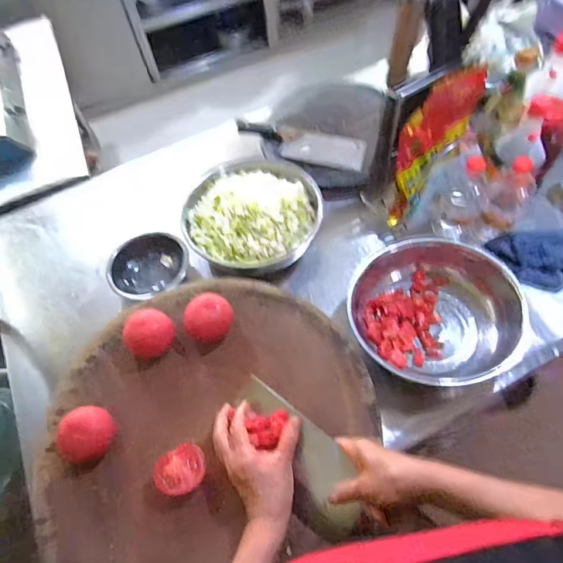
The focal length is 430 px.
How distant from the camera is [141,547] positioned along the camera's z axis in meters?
0.542

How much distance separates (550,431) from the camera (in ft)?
5.025

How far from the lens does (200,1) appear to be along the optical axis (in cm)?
226.5

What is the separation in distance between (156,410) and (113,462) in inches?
3.37

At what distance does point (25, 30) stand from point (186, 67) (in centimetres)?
85.6

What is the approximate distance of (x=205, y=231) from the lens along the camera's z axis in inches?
31.19

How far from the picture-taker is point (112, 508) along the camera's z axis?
22.16 inches

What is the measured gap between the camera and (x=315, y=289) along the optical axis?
788 mm

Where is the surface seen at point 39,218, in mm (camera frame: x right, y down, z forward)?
(-501, -131, 901)

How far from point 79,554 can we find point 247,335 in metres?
0.346

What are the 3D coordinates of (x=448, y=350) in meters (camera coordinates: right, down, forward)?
(0.283, 0.118, 0.739)

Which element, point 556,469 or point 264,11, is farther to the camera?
point 264,11

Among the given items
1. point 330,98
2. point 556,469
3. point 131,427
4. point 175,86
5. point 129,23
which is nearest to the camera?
point 131,427

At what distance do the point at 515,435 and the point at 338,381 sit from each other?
131.7cm

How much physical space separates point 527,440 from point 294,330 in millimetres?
1365

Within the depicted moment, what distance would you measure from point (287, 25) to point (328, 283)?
2194 millimetres

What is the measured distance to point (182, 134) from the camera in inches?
96.73

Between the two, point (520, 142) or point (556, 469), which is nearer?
point (520, 142)

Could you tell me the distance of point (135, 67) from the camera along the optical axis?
7.374 feet

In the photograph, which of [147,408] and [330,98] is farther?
[330,98]

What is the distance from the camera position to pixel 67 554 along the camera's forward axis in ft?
1.736

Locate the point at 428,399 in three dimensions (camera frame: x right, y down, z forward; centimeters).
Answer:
(24.5, 19.7, 72.8)

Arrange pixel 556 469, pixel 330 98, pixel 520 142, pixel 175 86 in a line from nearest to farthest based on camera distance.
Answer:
1. pixel 520 142
2. pixel 330 98
3. pixel 556 469
4. pixel 175 86
